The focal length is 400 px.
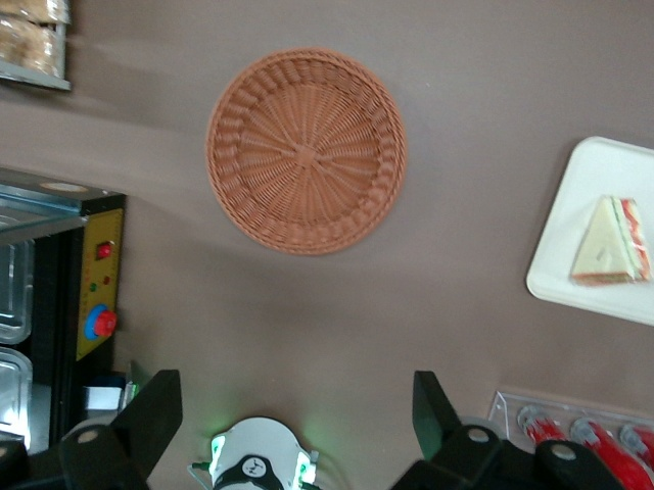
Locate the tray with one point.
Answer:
(572, 277)

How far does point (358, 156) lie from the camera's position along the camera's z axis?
61.1 cm

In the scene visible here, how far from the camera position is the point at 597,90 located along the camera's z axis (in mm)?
589

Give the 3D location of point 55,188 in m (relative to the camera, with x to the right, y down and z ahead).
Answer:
(-0.401, -0.091, 0.576)

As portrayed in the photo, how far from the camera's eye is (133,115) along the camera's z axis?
0.626 m

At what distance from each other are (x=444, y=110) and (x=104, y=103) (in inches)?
20.94

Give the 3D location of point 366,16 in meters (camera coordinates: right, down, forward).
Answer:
(0.054, -0.344, 0.581)

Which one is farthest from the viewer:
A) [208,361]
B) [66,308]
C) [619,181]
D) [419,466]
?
[208,361]

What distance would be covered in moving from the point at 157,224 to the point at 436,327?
0.507 meters

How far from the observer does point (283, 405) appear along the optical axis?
73.3cm

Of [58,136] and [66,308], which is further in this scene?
[58,136]

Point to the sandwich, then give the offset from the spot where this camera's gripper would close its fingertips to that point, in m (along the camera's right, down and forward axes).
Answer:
[612,246], offset (0.431, -0.058, 0.420)

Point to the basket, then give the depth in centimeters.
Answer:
(308,152), 61.5 centimeters

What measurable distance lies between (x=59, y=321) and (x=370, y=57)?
1.957ft

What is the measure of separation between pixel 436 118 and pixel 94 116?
1.775 ft

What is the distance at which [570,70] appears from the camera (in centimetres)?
58.5

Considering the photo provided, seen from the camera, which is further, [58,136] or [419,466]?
[58,136]

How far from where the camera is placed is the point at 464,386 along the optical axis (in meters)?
0.708

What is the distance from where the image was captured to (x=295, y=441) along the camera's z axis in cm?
72.4

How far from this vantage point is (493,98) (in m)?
0.598
